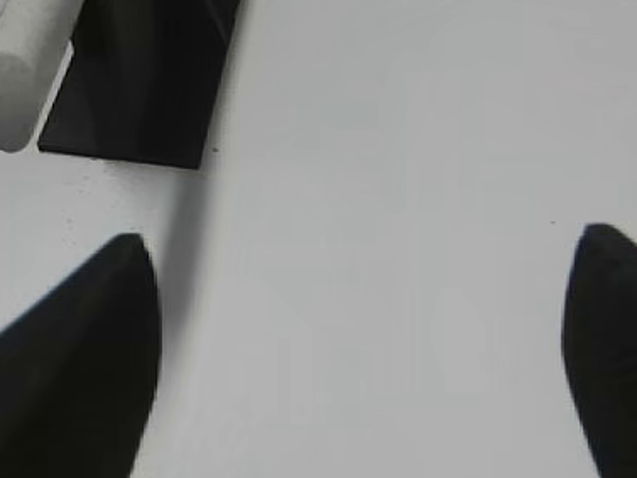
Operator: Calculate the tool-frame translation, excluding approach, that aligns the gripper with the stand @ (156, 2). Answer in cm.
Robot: Left by 9.7 centimeters, down by 4.1 centimeters.
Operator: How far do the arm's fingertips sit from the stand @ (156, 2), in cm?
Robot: 31.2 centimeters.
